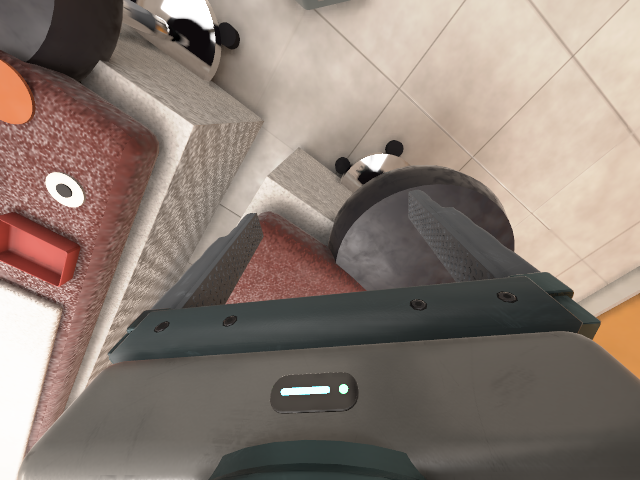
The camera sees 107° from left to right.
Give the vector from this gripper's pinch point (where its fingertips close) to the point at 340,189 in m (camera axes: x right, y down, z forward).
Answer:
(0.072, -0.180, 0.742)

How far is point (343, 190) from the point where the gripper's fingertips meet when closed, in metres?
0.789

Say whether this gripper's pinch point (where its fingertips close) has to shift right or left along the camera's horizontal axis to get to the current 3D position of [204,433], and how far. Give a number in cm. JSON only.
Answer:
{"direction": "left", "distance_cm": 3.3}

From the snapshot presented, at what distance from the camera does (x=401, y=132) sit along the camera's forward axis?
1.039 meters

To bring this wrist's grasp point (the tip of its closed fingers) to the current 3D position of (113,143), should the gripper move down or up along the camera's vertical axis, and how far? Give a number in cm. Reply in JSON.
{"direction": "up", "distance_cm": 15.4}

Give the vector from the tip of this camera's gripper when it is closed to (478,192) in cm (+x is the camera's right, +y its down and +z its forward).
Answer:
(30.3, -7.2, 26.2)

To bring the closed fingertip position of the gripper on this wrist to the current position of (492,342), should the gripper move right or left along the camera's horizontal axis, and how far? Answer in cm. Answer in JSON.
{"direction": "right", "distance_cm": 3.0}

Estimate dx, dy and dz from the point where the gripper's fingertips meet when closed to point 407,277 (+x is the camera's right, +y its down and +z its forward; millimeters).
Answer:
(186, 106, 327)

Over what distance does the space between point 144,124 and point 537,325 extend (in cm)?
68.4

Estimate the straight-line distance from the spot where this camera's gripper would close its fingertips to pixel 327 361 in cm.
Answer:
15.8

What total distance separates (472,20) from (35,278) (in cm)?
156.0

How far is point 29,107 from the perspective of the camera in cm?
40.3

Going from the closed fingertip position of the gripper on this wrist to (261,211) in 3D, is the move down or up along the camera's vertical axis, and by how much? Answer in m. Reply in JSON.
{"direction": "up", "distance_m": 0.050}

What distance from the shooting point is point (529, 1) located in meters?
0.831

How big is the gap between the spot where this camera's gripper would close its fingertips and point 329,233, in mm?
407

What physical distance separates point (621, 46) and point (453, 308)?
1528 millimetres

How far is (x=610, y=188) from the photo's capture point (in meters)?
1.107

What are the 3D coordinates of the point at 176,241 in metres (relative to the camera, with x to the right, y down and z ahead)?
(-0.556, 0.006, 0.921)

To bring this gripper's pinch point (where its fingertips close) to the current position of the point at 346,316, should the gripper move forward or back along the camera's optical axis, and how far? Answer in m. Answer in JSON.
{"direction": "back", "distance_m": 0.137}

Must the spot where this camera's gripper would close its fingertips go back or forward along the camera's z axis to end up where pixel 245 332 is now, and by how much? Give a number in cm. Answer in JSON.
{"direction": "back", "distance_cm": 13.6}
